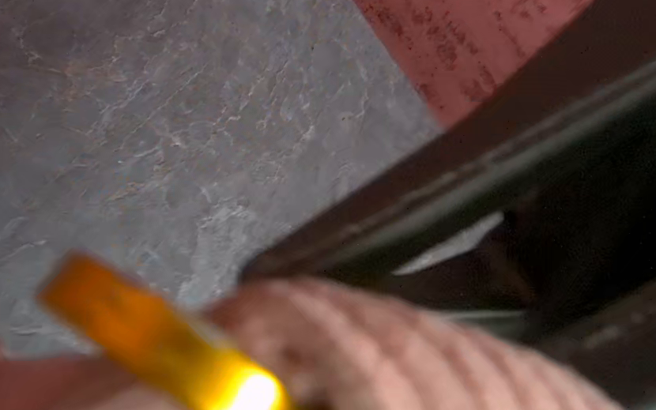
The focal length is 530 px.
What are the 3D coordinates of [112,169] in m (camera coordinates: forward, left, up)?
(0.351, 0.141, 0.021)

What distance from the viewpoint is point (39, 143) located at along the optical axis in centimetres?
32.6

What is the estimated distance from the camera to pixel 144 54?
0.401 meters

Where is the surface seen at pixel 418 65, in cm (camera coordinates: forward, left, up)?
(69.0, -11.7, 16.7)

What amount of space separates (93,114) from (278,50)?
19.9cm

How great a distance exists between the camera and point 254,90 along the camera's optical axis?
0.462 metres

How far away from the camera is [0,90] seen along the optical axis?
1.057 ft

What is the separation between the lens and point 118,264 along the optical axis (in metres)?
0.329

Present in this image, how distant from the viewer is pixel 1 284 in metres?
0.285

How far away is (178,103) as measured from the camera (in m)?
0.405

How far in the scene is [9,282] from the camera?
0.943 feet

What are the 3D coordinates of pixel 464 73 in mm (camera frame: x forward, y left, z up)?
(667, -170, 153)

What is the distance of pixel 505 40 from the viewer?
625mm

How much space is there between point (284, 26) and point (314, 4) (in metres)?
0.064

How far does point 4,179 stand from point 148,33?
15.8 cm

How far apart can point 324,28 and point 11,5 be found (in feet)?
0.980

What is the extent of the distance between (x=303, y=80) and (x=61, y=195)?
25.4 cm
